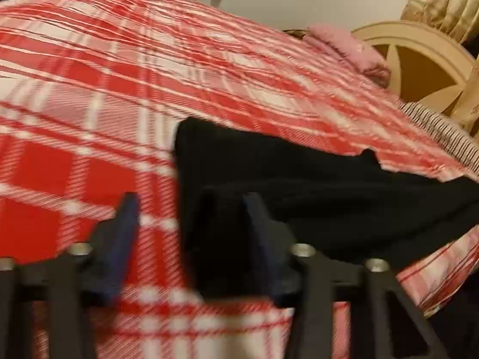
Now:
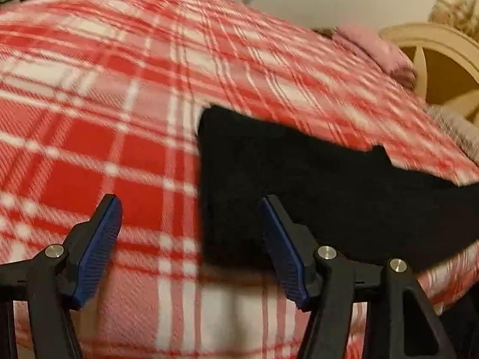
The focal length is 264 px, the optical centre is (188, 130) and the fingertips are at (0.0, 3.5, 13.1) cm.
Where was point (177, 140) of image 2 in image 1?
[150, 162]
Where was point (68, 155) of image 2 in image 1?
[19, 191]
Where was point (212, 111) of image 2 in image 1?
[191, 122]
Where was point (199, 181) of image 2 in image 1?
[179, 210]
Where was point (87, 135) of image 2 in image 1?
[42, 162]
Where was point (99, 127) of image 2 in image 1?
[56, 151]
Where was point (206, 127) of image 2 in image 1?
[184, 142]
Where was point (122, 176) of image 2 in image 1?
[84, 214]
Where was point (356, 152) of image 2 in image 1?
[344, 158]
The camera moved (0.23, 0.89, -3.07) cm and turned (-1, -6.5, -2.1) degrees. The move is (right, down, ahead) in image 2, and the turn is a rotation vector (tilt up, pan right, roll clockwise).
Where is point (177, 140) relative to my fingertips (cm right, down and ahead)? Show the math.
In image 1: (150, 162)
Lens distortion: small
Corrected for the turn = (150, 162) rotated by (1, 6.5, 2.1) degrees = (179, 156)
Shift in y = 156 − 140 = 16 px
Pixels from centre = 156 − 130 = 26 px
Depth = (focal length × move down − pixels from centre × move ahead) ÷ shift = (264 × 0.89 − 26 × (-3.07)) ÷ 16 = (234.96 − (-79.82)) ÷ 16 = 314.78 ÷ 16 = 19.7 cm
Right of the camera = (x − centre x) × depth ÷ focal length = (177 − 188) × 19.7 ÷ 264 = -0.8 cm
Down from the camera = (y − centre y) × depth ÷ focal length = (140 − 130) × 19.7 ÷ 264 = 0.7 cm
From the fingertips = (right, down, depth) − fingertips = (-0.8, 0.7, 19.7) − (0.0, 3.5, 13.1) = (-0.8, -2.8, 6.6) cm
Is that point where the fingertips would close? no
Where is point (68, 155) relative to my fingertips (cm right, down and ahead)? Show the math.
In image 1: (19, 191)
Lens distortion: too large to triangulate
Estimated depth ≈ 13.8 cm
Right of the camera ≈ -6.8 cm
Down from the camera ≈ 1.5 cm
From the fingertips = (right, down, depth) − fingertips = (-6.8, 1.5, 13.8) − (0.0, 3.5, 13.1) = (-6.8, -2.0, 0.7) cm
Is that point where the fingertips would close? no
